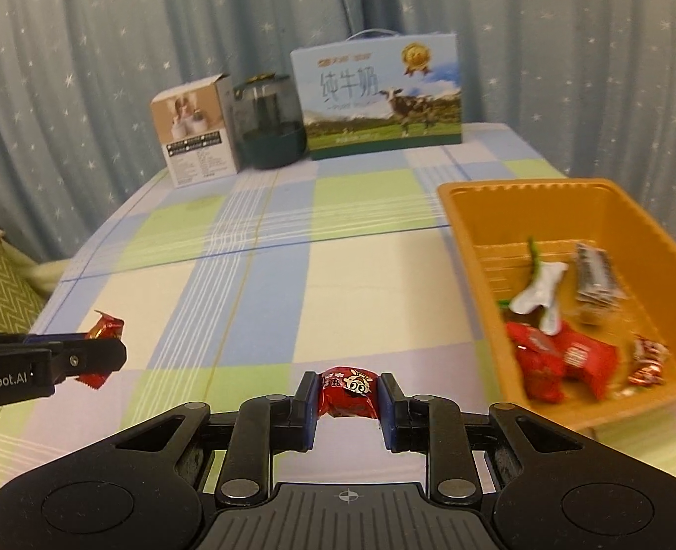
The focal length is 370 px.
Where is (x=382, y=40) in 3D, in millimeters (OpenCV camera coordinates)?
(70, -385, 516)

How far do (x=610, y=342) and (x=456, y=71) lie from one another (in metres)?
0.496

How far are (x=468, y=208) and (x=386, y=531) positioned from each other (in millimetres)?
354

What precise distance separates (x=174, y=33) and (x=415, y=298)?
0.817m

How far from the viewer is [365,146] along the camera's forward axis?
2.056 feet

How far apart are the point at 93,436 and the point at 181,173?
20.87 inches

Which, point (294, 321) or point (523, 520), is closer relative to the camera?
point (523, 520)

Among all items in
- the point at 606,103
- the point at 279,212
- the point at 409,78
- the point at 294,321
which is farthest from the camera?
the point at 606,103

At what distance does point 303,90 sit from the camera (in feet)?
1.873

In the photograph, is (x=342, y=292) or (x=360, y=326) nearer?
(x=360, y=326)

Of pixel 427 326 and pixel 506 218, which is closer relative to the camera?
pixel 427 326

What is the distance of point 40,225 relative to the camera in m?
0.999

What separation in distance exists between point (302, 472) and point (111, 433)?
7.10 inches

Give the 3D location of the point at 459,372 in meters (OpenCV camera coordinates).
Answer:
(0.092, 0.073, 0.263)

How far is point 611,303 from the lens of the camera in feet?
0.862

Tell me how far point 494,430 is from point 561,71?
3.036 ft

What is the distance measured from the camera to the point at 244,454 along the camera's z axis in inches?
2.60

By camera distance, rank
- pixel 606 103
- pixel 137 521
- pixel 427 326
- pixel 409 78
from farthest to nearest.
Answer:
pixel 606 103 > pixel 409 78 > pixel 427 326 > pixel 137 521

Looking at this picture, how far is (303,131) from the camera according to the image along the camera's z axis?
2.074 feet

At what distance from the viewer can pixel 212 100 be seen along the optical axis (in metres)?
0.579

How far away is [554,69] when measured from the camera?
666 mm

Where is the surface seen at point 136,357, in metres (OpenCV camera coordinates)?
(-0.205, 0.081, 0.329)

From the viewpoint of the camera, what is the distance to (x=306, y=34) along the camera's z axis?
2.073 feet
